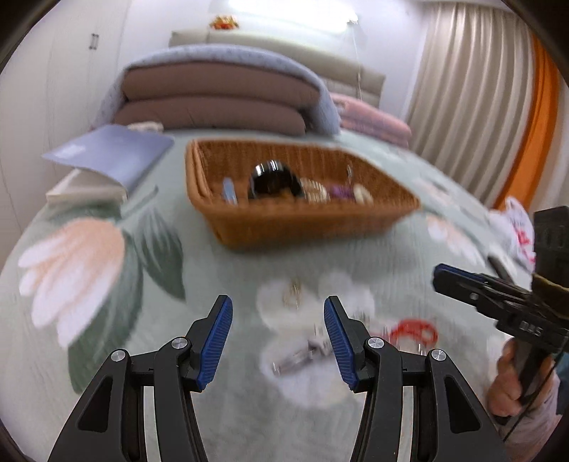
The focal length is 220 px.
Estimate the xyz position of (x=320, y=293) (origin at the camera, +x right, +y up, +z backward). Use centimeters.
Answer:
(3.5, -4.4, -18.9)

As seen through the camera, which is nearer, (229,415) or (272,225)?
(229,415)

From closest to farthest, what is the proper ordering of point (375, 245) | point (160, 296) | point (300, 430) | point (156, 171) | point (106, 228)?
point (300, 430), point (160, 296), point (106, 228), point (375, 245), point (156, 171)

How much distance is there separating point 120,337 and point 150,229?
0.122 m

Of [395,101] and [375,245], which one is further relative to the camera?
[395,101]

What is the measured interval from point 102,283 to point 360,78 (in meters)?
2.176

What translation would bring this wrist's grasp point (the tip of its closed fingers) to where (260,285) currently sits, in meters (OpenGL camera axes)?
(-0.016, -0.001, -0.052)

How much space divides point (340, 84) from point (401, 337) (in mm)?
1995

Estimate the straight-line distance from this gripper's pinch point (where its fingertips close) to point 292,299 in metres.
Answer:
0.050

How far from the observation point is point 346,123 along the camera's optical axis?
3.902ft

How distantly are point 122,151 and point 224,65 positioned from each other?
421mm

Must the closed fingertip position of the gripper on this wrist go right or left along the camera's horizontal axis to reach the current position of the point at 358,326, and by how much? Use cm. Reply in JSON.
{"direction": "right", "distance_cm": 3.5}

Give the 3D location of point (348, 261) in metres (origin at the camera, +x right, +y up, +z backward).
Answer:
(0.073, -0.020, -0.229)

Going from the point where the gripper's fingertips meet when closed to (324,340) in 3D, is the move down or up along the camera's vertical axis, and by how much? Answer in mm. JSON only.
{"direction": "down", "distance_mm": 39}

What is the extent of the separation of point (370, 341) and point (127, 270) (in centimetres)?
19.1

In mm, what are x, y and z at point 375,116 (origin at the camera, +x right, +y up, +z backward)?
(624, 829, -1164)

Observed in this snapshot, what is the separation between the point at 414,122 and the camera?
1.720 m

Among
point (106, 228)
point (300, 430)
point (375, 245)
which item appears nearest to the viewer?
point (300, 430)

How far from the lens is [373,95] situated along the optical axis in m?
1.582

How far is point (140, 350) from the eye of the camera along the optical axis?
0.115 meters

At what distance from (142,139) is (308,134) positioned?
1.924 ft

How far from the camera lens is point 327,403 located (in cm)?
11.5

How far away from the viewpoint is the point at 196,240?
8.19 inches

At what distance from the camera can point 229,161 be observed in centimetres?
28.8

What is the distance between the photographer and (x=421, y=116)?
160.0 centimetres

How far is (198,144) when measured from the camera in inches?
9.85
